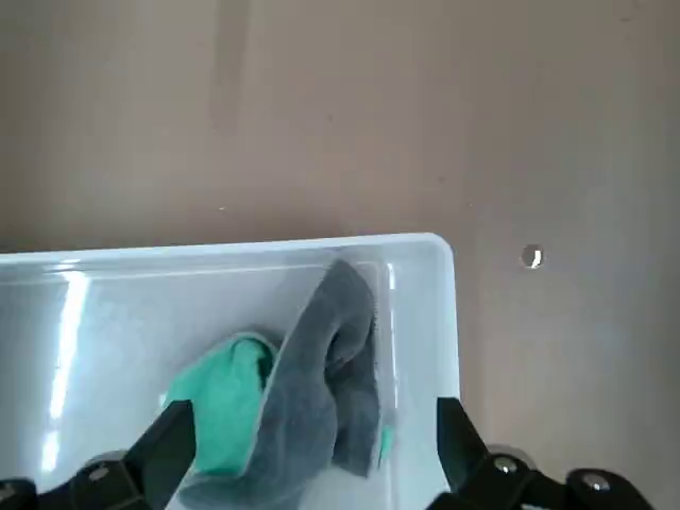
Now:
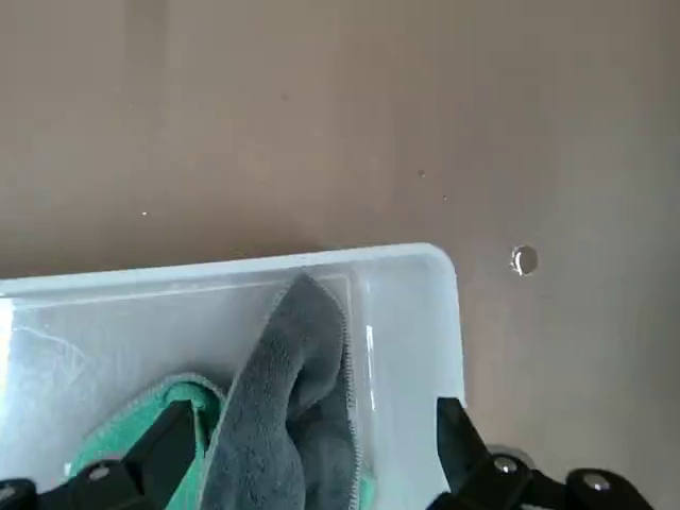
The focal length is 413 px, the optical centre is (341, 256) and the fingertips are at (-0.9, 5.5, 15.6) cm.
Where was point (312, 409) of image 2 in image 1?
[345, 367]
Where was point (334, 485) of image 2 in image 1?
[361, 428]
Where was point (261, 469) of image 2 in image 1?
[304, 404]
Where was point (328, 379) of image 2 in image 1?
[358, 342]
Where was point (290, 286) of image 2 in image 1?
[331, 267]
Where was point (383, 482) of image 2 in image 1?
[400, 433]
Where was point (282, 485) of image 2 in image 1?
[319, 417]
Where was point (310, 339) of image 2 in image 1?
[345, 309]
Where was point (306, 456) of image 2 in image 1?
[339, 401]
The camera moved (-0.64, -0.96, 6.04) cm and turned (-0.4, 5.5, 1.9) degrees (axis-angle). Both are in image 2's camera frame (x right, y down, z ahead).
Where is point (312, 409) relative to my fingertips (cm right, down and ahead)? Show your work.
In image 1: (345, 367)
Lens distortion: small
Corrected for the turn = (345, 367) rotated by (0.4, -5.5, -1.9) degrees = (309, 365)
Shift in y = 365 − 409 = -44 px
Pixels from centre = 365 − 256 = 109 px
Depth = (focal length × move down − pixels from centre × move ahead) / shift = (413 × (-0.96) − 109 × 6.04) / (-44) = (-396.48 − 658.36) / (-44) = -1054.84 / (-44) = 24.0 cm
Right of the camera = (x − centre x) × depth / focal length = (312 − 341) × 24.0 / 413 = -1.7 cm
Down from the camera = (y − centre y) × depth / focal length = (409 − 256) × 24.0 / 413 = 8.9 cm
From the fingertips = (right, down, depth) − fingertips = (-1.7, 8.9, 24.0) − (-0.9, 5.5, 15.6) = (-0.8, 3.4, 8.4) cm
Between the fingers? no
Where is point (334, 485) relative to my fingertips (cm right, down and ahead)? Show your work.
In image 1: (361, 428)
Lens distortion: small
Corrected for the turn = (361, 428) rotated by (0.4, -5.5, -1.9) degrees = (327, 424)
Shift in y = 424 − 485 = -61 px
Pixels from centre = 424 − 256 = 168 px
Depth = (focal length × move down − pixels from centre × move ahead) / shift = (413 × (-0.96) − 168 × 6.04) / (-61) = (-396.48 − 1014.72) / (-61) = -1411.2 / (-61) = 23.1 cm
Right of the camera = (x − centre x) × depth / focal length = (334 − 341) × 23.1 / 413 = -0.4 cm
Down from the camera = (y − centre y) × depth / focal length = (485 − 256) × 23.1 / 413 = 12.8 cm
From the fingertips = (right, down, depth) − fingertips = (-0.4, 12.8, 23.1) − (-0.9, 5.5, 15.6) = (0.5, 7.3, 7.5) cm
Between the fingers? no
